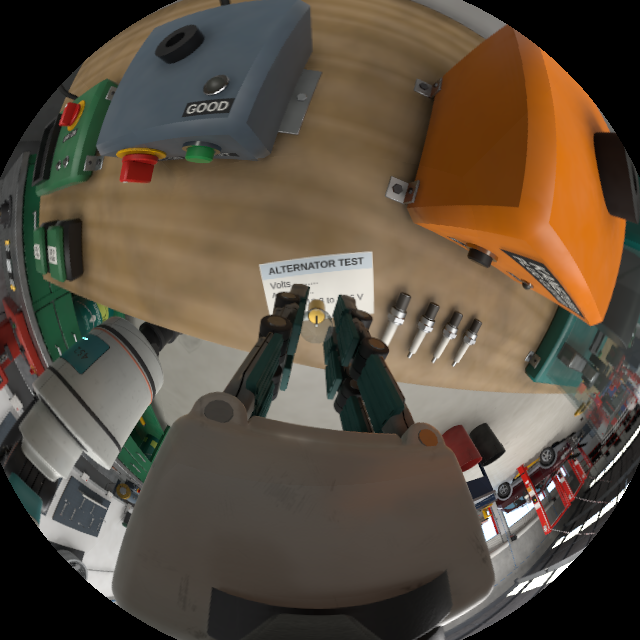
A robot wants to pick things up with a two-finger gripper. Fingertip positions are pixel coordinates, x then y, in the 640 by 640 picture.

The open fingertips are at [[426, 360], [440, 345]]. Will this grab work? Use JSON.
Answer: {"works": false, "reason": "finger_hits_object"}

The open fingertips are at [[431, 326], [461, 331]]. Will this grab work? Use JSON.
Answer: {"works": true}

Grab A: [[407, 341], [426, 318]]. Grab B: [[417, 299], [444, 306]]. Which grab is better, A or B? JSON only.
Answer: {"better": "B", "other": "too_narrow"}

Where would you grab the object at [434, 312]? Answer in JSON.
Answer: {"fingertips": [[405, 326], [427, 334]]}

